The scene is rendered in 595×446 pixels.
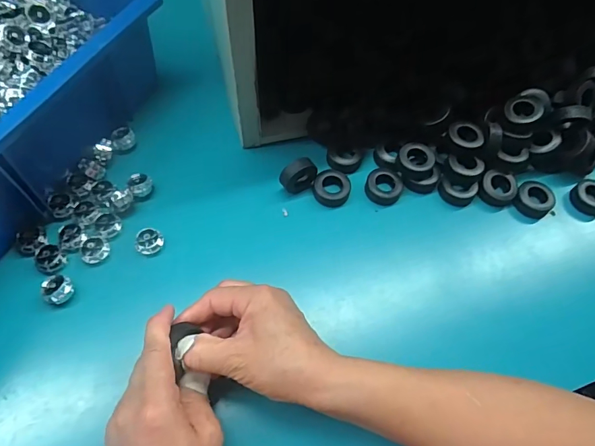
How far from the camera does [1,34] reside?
1.340ft

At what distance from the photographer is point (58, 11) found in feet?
1.467

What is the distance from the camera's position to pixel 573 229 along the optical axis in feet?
1.511

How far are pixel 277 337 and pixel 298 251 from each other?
0.127 metres

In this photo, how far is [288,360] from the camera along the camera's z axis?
0.955ft

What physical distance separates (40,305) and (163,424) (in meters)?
0.184

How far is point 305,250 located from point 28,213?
0.256 metres

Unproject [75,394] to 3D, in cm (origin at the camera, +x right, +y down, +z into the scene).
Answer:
(-17.6, 13.6, 34.5)

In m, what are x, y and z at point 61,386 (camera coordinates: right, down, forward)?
(-0.188, 0.130, 0.348)

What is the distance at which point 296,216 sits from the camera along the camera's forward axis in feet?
1.425

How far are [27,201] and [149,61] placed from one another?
0.677 feet

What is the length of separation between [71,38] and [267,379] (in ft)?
1.260

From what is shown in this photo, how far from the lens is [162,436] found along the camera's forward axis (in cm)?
26.9

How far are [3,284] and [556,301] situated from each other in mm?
523

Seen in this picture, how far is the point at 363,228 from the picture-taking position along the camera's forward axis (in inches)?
17.10

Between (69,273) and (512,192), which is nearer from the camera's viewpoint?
(69,273)

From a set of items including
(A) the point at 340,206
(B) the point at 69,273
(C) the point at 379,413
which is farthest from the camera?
(A) the point at 340,206

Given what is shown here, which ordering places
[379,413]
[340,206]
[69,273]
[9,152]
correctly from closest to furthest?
[379,413]
[9,152]
[69,273]
[340,206]

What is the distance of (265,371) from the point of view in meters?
0.292

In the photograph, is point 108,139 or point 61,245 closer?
point 61,245

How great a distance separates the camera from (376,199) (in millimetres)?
449

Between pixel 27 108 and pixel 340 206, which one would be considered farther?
pixel 340 206

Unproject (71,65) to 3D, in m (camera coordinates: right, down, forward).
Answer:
(-0.192, -0.134, 0.368)
